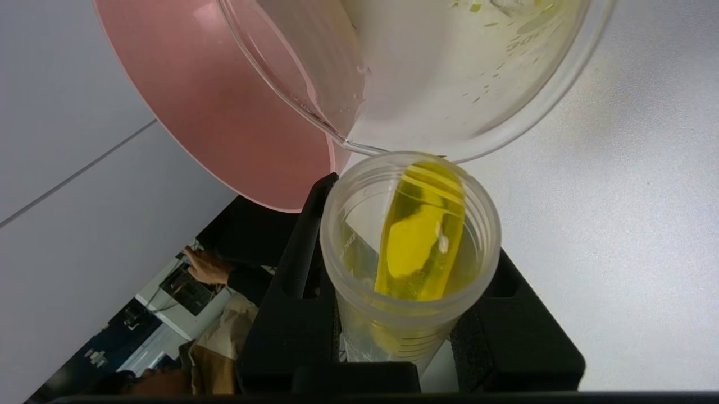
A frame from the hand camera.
Does the spot at pixel (228, 67) appear closer to the camera than the spot at pixel (582, 135) in this picture? True or false?
false
For this image, is the spot at pixel (163, 237) less than 27 cm away from the camera? True or false?
false
I want to know how far the spot at pixel (265, 106) is from the spot at pixel (182, 37).
~6.4 cm
Is the spot at pixel (265, 106) more in the foreground than the spot at pixel (182, 37)? True or false?
false
